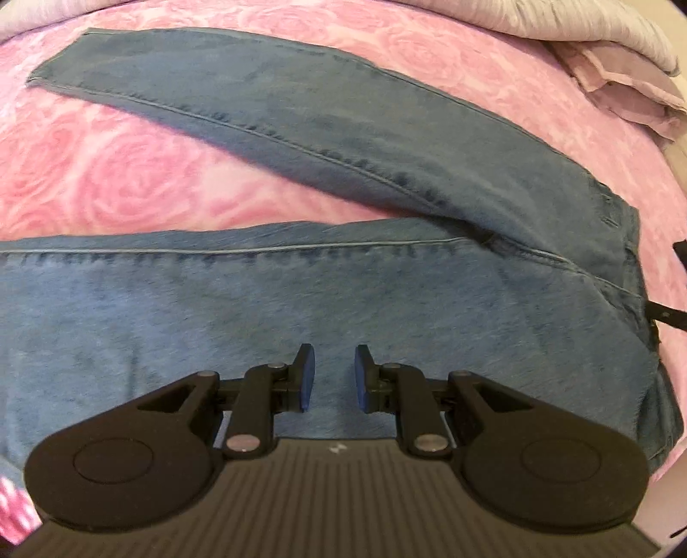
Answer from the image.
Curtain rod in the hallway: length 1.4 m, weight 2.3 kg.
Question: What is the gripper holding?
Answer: Nothing; its fingers are open.

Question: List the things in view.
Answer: There are blue denim jeans, a pink floral bedspread, some pale bedding at the top, a dark object at the right edge, and a gripper.

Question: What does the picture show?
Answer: A pair of blue jeans lies spread out on a pink rose-patterned bedspread, with a dark gripper in the foreground.

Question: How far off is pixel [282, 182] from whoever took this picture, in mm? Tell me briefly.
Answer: 224 mm from the camera.

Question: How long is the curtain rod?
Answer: 1.4 m

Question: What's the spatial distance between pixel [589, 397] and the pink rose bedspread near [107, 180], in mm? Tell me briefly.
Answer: roughly 398 mm

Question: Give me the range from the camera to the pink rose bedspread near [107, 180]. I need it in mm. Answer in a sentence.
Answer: The camera is 195 mm from the pink rose bedspread near [107, 180].

